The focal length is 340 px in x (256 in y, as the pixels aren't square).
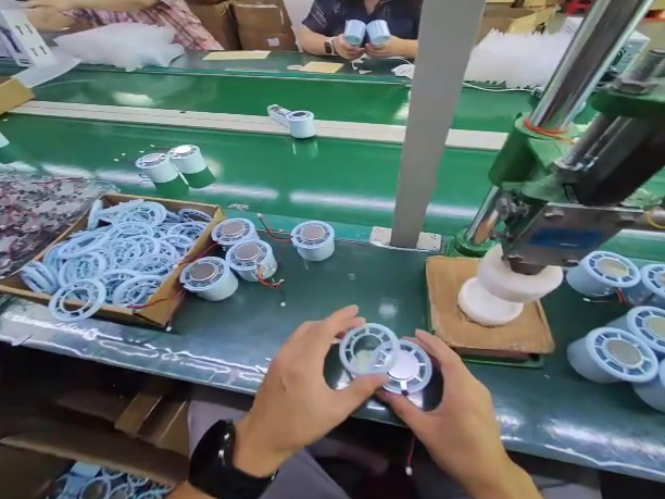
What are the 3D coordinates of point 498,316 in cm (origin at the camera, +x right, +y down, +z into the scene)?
(17.6, 8.9, 37.7)

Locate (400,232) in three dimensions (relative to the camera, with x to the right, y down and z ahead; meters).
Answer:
(0.091, -0.031, 0.448)

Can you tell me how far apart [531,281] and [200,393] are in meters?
0.618

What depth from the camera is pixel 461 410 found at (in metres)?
0.312

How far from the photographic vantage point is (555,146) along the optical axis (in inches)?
9.35

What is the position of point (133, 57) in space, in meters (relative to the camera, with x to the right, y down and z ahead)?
(-0.649, -0.821, 0.996)

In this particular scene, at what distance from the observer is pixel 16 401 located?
114.1cm

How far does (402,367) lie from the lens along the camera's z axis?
354 mm

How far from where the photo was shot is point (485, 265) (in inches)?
12.07

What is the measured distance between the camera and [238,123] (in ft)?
2.430

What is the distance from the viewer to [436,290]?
16.29 inches

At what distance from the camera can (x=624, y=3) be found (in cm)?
14.7

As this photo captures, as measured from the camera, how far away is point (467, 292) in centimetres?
38.2
